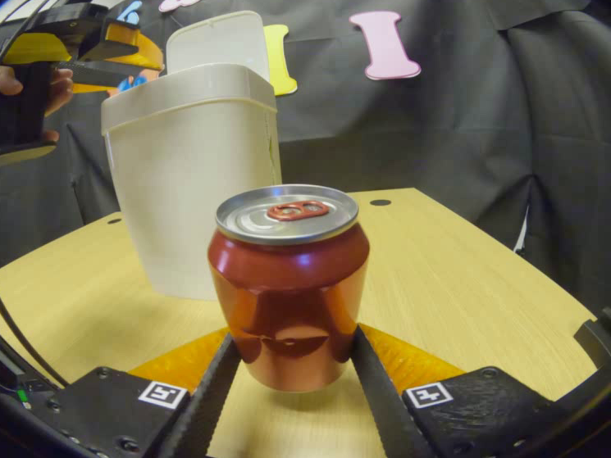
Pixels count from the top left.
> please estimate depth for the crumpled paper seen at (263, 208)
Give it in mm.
I don't see a crumpled paper.
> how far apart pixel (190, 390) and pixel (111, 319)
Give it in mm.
Approximately 272 mm.
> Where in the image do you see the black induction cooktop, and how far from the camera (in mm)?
I don't see the black induction cooktop anywhere in the frame.
